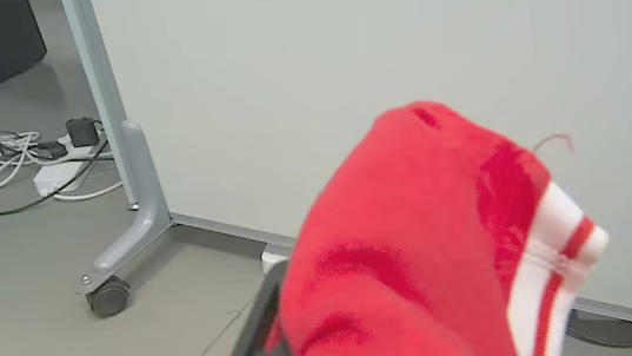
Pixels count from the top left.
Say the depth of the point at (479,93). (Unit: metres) The photo places the point at (479,93) at a depth of 0.625 metres.
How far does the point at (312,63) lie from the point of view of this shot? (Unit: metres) The point at (312,63) has a depth from the camera of 0.699 metres.
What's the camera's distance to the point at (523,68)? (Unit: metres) The point at (523,68) lies at roughly 0.593 metres from the camera.
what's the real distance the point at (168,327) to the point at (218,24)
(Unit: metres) Measured point to point, the point at (168,327) and the point at (218,24) are 0.430 metres apart.
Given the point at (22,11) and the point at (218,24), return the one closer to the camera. Looking at the point at (22,11) and the point at (218,24), the camera sits closer to the point at (218,24).
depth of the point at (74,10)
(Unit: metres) Seen from the camera, the point at (74,10) lies at a depth of 0.823 metres.
